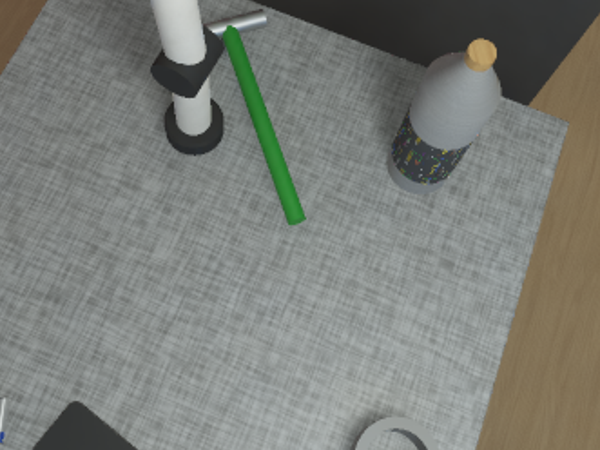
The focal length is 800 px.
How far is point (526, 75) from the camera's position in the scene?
149.0 centimetres

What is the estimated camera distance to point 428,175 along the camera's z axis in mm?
1024

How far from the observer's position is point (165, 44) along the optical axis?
846 millimetres

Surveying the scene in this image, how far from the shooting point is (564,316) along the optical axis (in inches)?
66.70

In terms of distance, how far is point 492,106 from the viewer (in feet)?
2.859

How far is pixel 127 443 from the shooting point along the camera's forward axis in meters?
0.961

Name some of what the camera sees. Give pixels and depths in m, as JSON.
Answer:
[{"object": "bottle", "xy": [445, 118], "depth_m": 0.876}, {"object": "hammer", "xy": [258, 107], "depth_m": 1.086}]

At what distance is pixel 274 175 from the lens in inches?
41.82

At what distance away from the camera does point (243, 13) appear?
1.134 metres
